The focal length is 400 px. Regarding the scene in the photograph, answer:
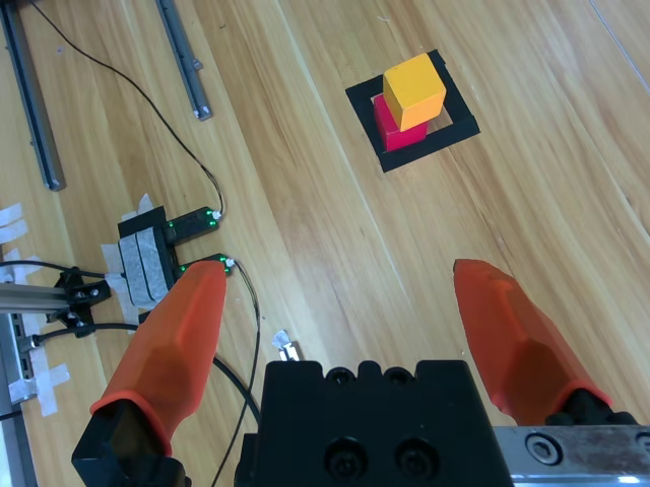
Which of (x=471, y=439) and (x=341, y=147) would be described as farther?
(x=341, y=147)

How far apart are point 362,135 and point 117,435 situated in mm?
375

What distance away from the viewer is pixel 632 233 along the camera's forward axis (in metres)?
0.355

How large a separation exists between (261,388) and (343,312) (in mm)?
107

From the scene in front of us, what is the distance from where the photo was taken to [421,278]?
0.378 meters

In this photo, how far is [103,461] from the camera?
7.3 cm

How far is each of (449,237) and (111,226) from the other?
35.9 centimetres

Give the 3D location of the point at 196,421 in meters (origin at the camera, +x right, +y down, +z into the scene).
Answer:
(-0.126, 0.167, 0.389)

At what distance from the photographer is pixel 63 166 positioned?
1.500ft

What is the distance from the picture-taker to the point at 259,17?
1.475 ft

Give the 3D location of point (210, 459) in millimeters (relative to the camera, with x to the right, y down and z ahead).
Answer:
(-110, 200, 381)

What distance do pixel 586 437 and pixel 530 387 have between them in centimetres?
2.7

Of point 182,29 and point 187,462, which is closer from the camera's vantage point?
point 187,462

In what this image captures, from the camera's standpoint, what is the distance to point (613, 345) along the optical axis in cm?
34.4

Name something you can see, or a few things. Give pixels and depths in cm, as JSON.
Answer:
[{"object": "small taped electronic box", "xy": [146, 253], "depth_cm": 40.4}, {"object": "counter", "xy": [305, 153], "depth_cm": 41.5}, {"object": "red cube", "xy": [390, 127], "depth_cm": 36.7}, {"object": "tape square", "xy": [453, 127], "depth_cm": 39.6}, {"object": "yellow cube", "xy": [413, 89], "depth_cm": 32.4}]

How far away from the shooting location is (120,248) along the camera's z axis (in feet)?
1.345

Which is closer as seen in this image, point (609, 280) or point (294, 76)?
point (609, 280)

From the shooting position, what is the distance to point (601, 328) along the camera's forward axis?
13.68 inches
